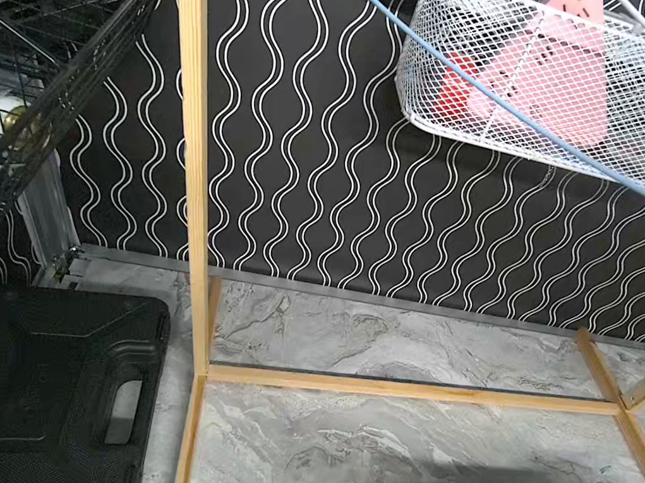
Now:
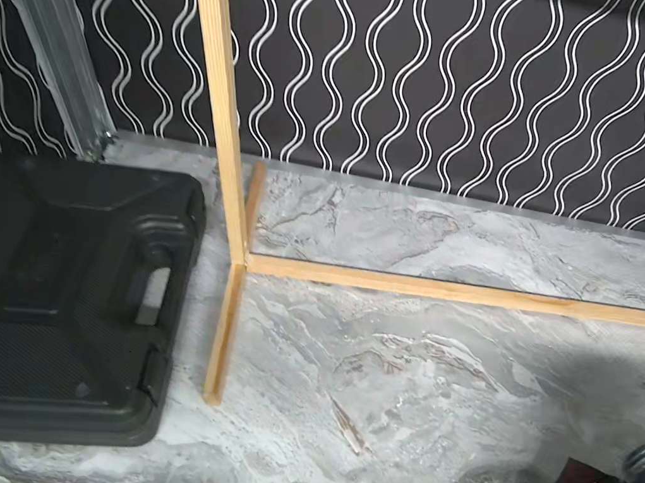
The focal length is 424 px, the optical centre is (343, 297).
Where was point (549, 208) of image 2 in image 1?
[460, 305]
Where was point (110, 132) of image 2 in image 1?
[75, 247]
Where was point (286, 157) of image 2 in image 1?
[238, 266]
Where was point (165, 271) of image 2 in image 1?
[135, 384]
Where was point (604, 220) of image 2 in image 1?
[504, 314]
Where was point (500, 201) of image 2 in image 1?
[421, 300]
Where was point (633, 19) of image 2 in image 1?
[507, 178]
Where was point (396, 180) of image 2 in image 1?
[334, 284]
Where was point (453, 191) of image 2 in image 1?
[382, 293]
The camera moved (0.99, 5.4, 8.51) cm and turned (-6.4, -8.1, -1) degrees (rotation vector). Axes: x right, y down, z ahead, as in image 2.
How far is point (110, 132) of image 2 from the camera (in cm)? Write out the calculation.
In image 1: (75, 247)
Lens distortion: small, but non-square pixels can throw off triangulation
Depth ~ 52.3 cm
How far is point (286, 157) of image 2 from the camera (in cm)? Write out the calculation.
In image 1: (238, 266)
Lens distortion: small, but non-square pixels can throw off triangulation
Depth ~ 55.5 cm
